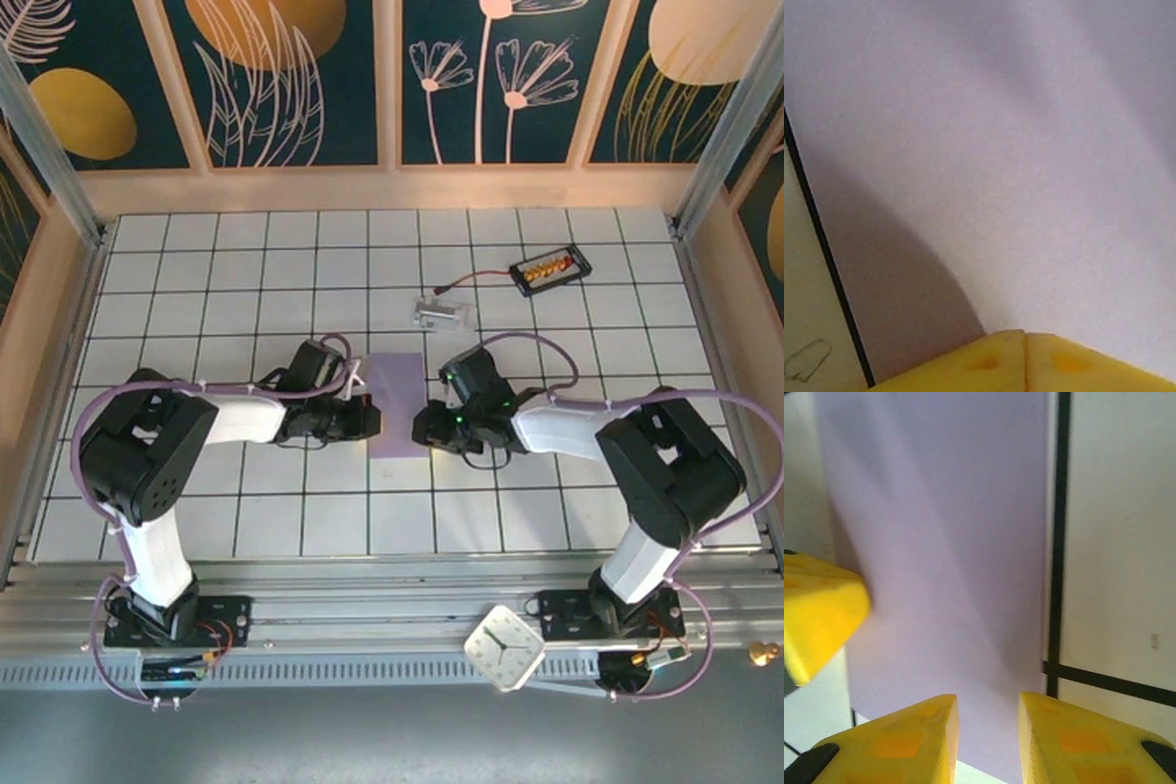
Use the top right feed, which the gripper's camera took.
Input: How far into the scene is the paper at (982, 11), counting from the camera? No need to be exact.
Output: Around 87 millimetres.
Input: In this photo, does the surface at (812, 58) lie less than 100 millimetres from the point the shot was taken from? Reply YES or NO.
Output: YES.
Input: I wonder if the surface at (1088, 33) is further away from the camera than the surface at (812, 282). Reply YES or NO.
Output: YES.
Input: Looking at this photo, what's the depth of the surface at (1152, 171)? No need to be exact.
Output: Around 113 millimetres.
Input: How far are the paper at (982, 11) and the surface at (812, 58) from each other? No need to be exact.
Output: Around 27 millimetres.
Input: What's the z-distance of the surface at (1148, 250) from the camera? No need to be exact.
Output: Around 115 millimetres.
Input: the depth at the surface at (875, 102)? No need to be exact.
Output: Around 79 millimetres.
